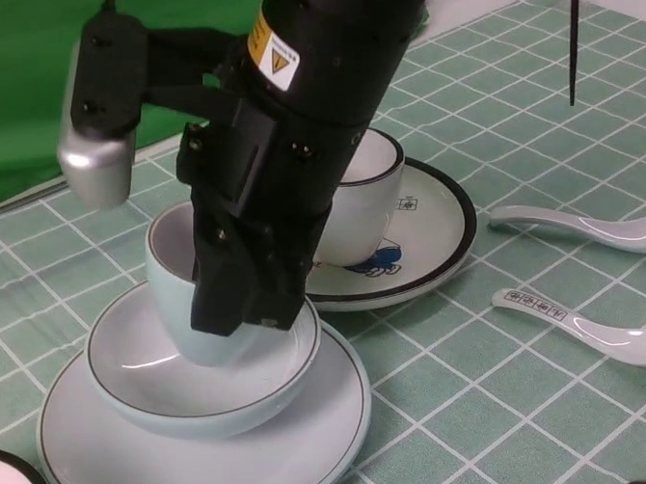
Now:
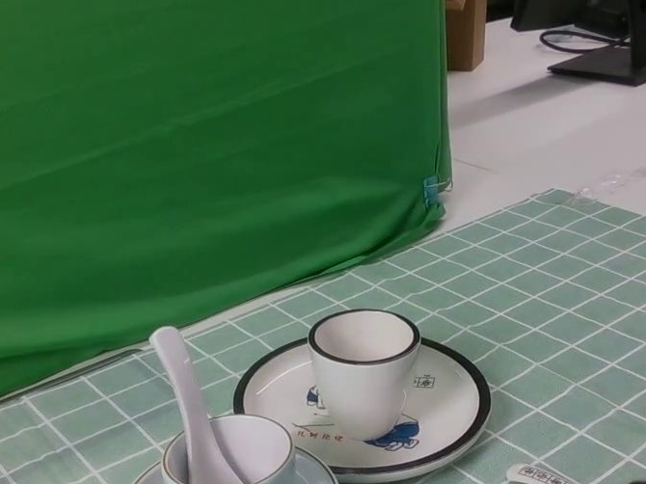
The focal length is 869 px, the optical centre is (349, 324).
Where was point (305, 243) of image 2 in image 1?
hidden
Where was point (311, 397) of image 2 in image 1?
hidden
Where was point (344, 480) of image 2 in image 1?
[324, 308]
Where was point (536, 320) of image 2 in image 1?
[525, 136]
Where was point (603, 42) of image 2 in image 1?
out of view
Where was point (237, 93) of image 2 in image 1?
out of view
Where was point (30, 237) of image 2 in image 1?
out of view
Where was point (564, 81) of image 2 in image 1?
out of view
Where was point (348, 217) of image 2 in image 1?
hidden
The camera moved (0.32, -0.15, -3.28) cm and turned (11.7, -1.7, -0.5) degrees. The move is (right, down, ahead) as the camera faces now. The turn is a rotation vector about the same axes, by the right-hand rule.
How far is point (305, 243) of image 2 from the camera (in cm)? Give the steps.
Match in image 1: hidden, so can't triangulate
Estimated depth ≈ 85.8 cm
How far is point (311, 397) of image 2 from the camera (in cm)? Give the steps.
Match in image 1: hidden, so can't triangulate
Estimated depth ≈ 67.4 cm
